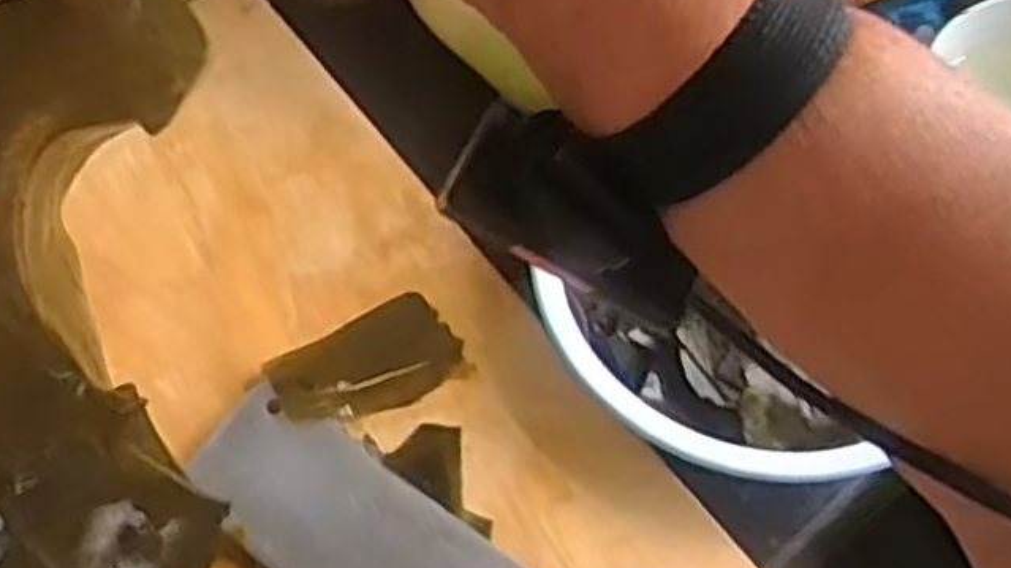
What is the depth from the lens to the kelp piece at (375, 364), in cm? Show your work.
Opposite edges: (276, 413), (448, 324)
True size parallel to the image plane: about 10.3 cm
Size in pixels = sqrt((448 - 276)^2 + (413 - 324)^2) = 194 px
Focal length: about 1070 px
Distance = focal length * true size / size in pixels = 1070 * 10.3 / 194 = 56.8 cm
